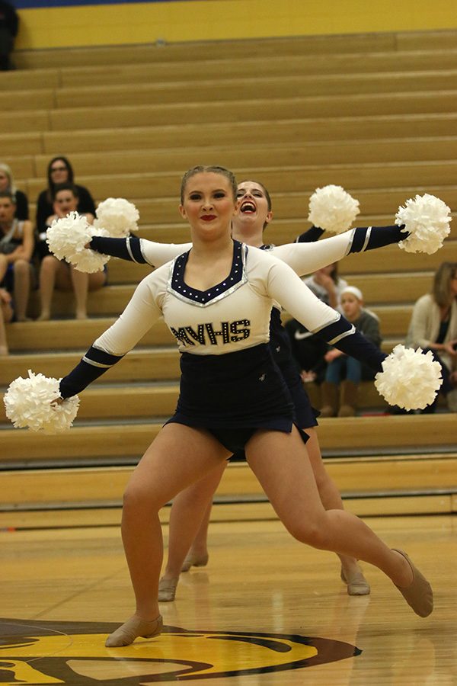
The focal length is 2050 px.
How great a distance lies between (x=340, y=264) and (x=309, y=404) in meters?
7.85

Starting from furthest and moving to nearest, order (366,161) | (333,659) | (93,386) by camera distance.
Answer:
(366,161) > (93,386) > (333,659)

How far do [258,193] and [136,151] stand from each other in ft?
34.7

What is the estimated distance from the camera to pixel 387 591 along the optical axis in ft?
29.5

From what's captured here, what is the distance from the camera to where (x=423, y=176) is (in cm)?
1828

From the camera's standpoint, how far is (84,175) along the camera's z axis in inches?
753

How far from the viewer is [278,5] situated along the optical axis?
2320 cm

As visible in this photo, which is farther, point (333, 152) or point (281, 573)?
point (333, 152)

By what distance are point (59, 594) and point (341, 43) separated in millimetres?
13939

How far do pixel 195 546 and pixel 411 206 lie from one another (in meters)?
3.23

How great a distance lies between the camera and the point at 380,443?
554 inches

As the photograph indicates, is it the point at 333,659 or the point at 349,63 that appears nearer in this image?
the point at 333,659

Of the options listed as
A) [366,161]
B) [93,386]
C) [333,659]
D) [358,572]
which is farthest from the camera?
[366,161]

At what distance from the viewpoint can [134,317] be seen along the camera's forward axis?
7.09 meters

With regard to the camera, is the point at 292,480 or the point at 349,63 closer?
the point at 292,480

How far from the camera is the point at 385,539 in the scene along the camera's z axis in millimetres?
11437

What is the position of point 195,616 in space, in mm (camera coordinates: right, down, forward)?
(-132, 1085, 8125)

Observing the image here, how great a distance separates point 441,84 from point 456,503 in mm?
8166

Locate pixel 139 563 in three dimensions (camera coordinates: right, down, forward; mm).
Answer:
(-299, 743, 6891)

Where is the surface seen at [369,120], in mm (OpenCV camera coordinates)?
(1342, -2127, 19531)

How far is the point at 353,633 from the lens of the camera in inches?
288

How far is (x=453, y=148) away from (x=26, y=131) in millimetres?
4298

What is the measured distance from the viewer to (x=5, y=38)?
2259cm
